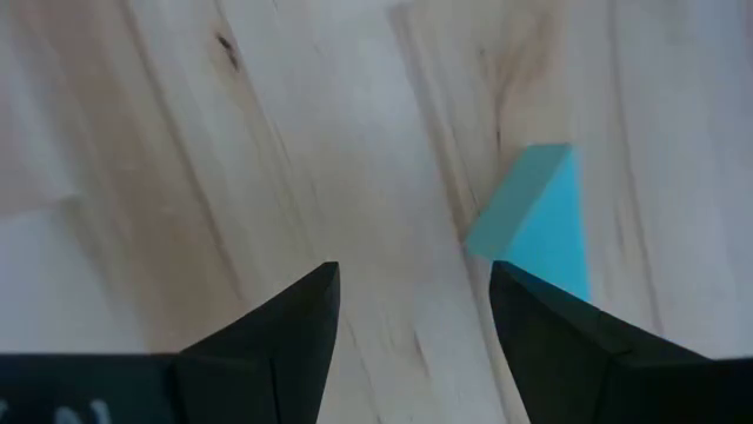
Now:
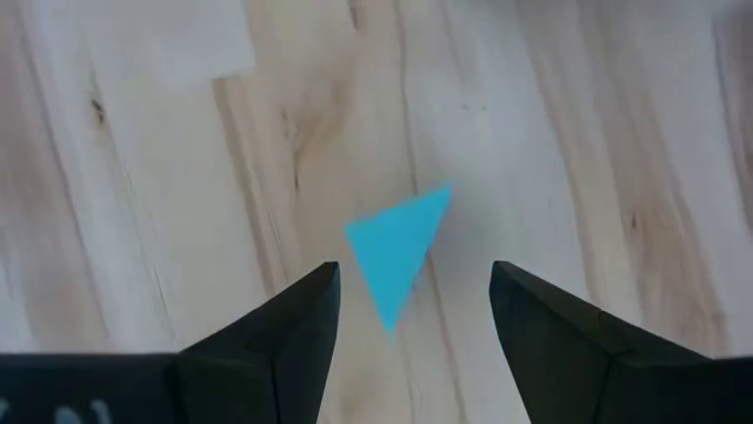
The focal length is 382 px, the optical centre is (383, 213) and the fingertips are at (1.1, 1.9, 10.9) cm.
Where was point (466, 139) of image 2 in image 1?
[673, 76]
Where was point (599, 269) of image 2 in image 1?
out of view
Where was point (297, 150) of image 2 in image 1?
[497, 92]
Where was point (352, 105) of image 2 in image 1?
[557, 38]
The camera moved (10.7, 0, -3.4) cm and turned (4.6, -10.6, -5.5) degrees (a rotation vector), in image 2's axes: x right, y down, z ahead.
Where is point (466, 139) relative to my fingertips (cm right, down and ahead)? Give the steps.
In image 1: (673, 76)
Lens distortion: small
Corrected for the turn = (673, 76) rotated by (-4.6, 10.6, 5.5) degrees = (808, 124)
Shift in x = 808 - 466 = 342 px
Pixels from centre = 808 - 383 = 425 px
Depth = (focal length · move right - pixels from centre · move ahead) / shift = (382 · 10.7 - 425 · (-3.4)) / 342 = (4087.4 - (-1445)) / 342 = 5532.4 / 342 = 16.2 cm
Right of the camera = (x - centre x) · depth / focal length = (466 - 383) · 16.2 / 382 = 3.5 cm
Down from the camera = (y - centre y) · depth / focal length = (139 - 213) · 16.2 / 382 = -3.1 cm
Offset = (right, down, depth) - fingertips = (3.5, -3.1, 16.2) - (1.1, 1.9, 10.9) = (2.4, -5.0, 5.3) cm
Between the fingers? no
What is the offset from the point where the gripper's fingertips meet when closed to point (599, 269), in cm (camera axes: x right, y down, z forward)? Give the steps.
In image 1: out of view, so can't triangulate
Depth by eye ≈ 16.0 cm
Right of the camera = (x - centre x) · depth / focal length = (599 - 383) · 16.0 / 382 = 9.0 cm
Down from the camera = (y - centre y) · depth / focal length = (269 - 213) · 16.0 / 382 = 2.3 cm
Offset = (right, down, depth) - fingertips = (9.0, 2.3, 16.0) - (1.1, 1.9, 10.9) = (7.9, 0.4, 5.1) cm
Between the fingers? no
